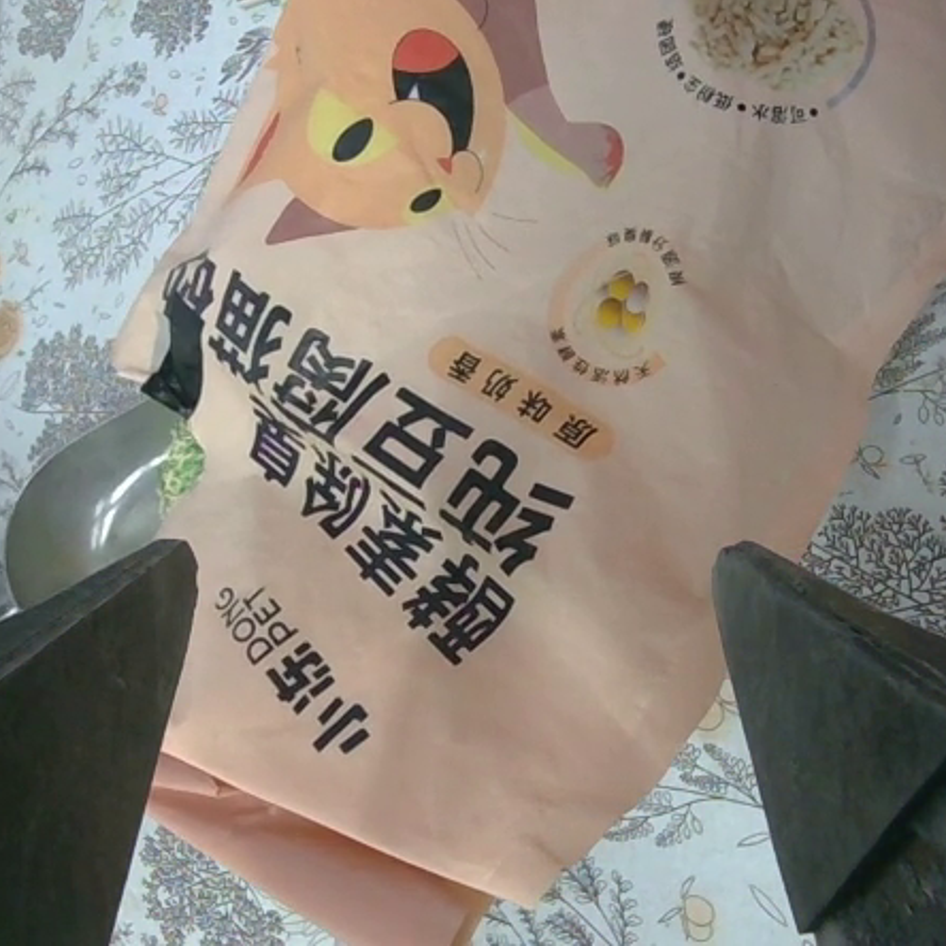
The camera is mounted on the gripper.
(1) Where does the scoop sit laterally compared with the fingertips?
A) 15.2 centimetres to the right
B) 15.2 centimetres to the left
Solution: B
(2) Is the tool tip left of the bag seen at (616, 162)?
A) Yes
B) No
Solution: A
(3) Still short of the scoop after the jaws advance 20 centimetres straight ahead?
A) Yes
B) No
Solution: B
